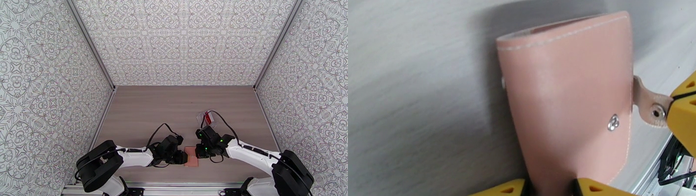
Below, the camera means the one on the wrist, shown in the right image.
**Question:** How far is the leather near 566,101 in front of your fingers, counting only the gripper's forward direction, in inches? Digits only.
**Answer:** 0.2

